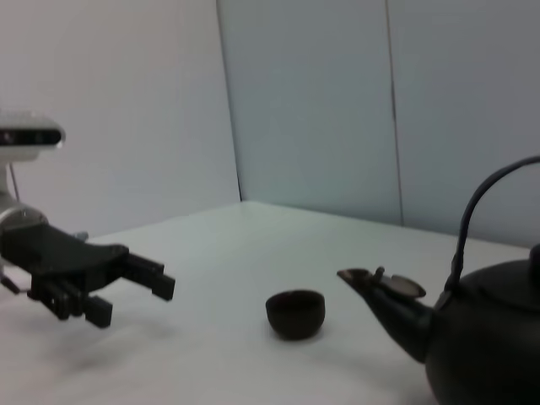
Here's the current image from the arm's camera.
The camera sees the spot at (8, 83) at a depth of 75.2 centimetres.
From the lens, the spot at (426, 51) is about 66.8 centimetres away.
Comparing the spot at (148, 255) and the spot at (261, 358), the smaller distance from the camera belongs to the spot at (261, 358).
